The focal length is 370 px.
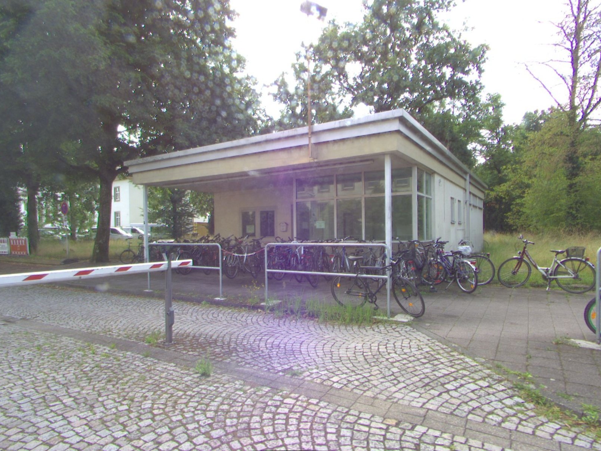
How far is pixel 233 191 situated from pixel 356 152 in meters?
8.31

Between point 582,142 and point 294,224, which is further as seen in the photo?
point 582,142

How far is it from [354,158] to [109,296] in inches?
272

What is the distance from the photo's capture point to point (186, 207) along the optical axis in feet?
151

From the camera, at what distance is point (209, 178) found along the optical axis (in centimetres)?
1161

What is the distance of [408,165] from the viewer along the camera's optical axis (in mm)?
10100

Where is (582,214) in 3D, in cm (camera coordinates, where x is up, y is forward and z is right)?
(60, 2213, 1645)

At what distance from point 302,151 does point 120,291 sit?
5843mm

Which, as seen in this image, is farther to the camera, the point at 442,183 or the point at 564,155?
the point at 564,155

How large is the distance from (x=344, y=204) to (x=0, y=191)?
80.8 ft

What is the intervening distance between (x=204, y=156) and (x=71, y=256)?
13128mm

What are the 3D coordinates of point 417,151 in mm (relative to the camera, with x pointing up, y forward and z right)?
(1812, 9531, 2974)

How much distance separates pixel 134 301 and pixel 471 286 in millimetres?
7339

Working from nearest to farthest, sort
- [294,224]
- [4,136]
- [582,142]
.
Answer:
[294,224] → [4,136] → [582,142]

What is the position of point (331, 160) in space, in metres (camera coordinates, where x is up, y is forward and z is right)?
(1.51, 9.02, 0.75)

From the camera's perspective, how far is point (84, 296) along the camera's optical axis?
30.0ft

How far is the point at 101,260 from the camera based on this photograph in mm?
16431

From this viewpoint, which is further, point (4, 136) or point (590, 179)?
point (590, 179)

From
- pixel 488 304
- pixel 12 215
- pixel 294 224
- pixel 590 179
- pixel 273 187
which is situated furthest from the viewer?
pixel 12 215

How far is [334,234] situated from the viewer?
13870mm

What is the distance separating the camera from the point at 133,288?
9.52 meters

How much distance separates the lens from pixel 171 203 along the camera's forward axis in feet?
142

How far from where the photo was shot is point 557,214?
24.7 m
